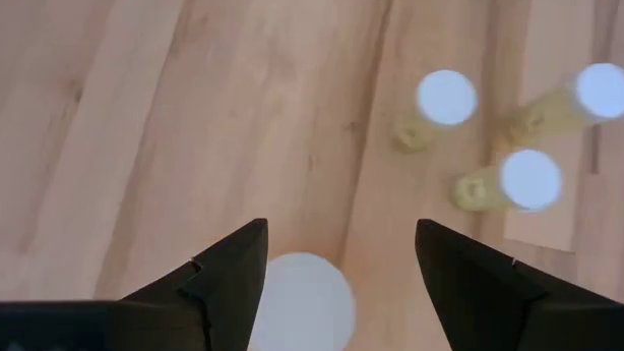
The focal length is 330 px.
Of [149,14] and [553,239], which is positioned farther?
[149,14]

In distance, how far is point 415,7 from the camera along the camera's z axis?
0.220 metres

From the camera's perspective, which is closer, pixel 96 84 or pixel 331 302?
pixel 331 302

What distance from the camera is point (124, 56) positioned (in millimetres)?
217

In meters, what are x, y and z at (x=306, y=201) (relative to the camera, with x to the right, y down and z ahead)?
(-0.003, 0.016, 0.201)

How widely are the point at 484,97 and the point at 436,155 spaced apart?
0.051m

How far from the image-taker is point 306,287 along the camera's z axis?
0.428 feet

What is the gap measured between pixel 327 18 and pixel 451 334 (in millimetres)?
201

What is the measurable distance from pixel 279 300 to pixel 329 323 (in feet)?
0.070

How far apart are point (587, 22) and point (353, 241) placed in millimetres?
217

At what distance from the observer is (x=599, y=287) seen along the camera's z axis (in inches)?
7.49

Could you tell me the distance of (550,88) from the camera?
210 mm

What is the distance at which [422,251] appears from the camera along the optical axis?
0.101 m

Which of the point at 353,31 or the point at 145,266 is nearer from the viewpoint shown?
the point at 145,266

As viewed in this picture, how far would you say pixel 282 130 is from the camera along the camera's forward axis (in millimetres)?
208

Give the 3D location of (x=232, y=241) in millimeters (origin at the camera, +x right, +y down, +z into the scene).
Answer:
(-21, 17, 86)

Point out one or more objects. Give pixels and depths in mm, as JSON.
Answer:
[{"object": "wide bottle", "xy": [301, 305], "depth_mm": 129}]

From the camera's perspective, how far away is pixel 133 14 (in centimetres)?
22.1
